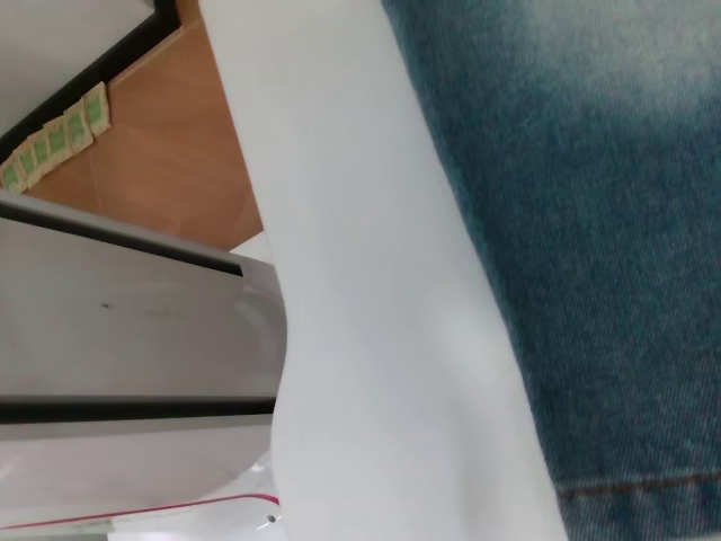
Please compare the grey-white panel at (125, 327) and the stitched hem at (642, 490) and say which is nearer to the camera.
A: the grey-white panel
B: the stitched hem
B
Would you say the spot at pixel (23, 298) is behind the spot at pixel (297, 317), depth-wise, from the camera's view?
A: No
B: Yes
B
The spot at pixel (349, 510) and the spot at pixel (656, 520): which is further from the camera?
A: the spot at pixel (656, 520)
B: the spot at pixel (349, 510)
B
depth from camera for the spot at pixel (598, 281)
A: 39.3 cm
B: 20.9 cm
B
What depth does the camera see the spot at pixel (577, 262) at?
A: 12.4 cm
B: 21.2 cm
B
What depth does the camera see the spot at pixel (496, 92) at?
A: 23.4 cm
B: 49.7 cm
A
